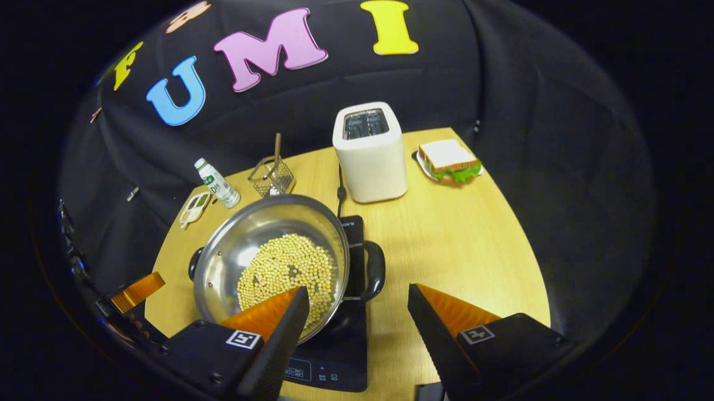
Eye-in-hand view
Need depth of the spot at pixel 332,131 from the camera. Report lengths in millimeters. 756 mm or so.
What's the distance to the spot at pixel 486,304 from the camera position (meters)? Depth: 0.221 m.
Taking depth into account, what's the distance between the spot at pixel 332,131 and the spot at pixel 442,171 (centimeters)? The distance is about 51.8 cm.
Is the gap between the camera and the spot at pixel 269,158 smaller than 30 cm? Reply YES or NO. NO
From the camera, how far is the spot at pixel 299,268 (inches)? About 12.0 in from the camera.
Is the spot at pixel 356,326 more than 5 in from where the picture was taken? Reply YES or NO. YES
